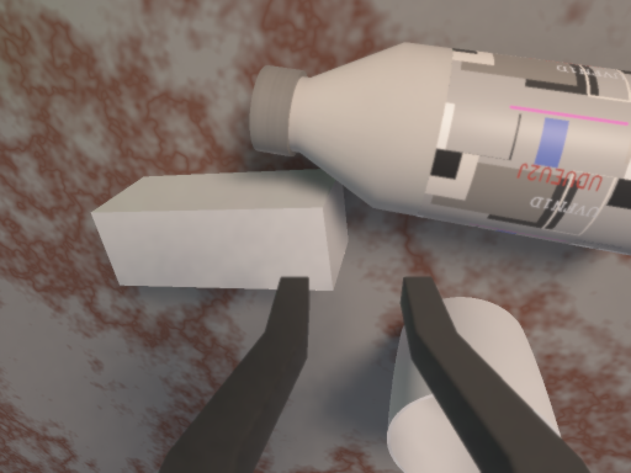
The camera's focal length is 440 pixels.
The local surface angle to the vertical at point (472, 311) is 4°.
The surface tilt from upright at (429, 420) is 3°.
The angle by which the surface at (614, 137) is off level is 31°.
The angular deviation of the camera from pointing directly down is 32°.
